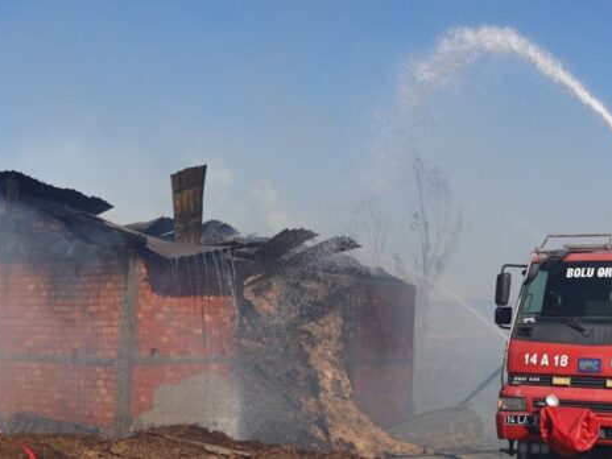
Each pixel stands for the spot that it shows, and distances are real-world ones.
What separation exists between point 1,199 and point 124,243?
9.74 ft

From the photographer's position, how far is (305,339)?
752 inches

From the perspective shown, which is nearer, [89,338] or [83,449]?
[83,449]

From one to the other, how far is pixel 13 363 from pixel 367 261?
82.3ft

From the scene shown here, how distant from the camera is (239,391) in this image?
17.5 metres

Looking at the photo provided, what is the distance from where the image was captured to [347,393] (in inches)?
763

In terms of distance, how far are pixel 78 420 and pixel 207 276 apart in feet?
11.1

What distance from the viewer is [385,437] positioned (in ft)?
59.7

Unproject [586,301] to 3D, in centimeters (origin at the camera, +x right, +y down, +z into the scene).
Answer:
(301, 77, 952)

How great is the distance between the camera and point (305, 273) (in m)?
18.8

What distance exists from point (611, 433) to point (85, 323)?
10211mm

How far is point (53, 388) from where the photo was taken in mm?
16636

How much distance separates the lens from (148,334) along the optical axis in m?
16.1

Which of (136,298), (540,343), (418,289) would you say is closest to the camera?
(540,343)

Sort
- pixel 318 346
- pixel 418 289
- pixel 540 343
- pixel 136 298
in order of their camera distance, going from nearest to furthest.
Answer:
1. pixel 540 343
2. pixel 136 298
3. pixel 318 346
4. pixel 418 289

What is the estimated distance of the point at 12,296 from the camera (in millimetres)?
17483

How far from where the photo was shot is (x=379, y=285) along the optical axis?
21.6 metres

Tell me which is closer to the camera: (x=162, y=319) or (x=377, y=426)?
(x=162, y=319)

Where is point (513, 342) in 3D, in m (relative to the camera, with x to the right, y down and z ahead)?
(2.22, 1.21, 9.54)

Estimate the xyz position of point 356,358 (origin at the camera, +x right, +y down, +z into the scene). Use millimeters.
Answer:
(1163, 2943, 20629)

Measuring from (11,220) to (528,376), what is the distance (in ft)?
36.7

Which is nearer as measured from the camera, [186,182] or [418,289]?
[186,182]

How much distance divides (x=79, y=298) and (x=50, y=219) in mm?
1572
